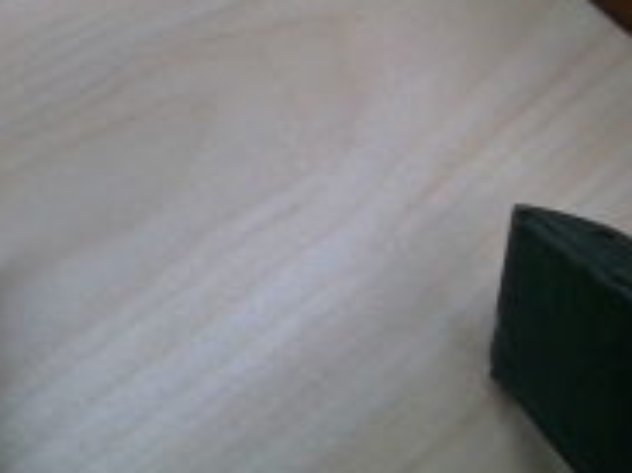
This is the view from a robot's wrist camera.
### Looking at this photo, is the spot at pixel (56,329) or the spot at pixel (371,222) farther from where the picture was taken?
spot at pixel (371,222)

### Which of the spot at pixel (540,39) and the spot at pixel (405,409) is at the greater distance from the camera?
spot at pixel (540,39)

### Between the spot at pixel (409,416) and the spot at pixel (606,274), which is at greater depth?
spot at pixel (409,416)

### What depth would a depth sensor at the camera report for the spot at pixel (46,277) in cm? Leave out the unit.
13.0

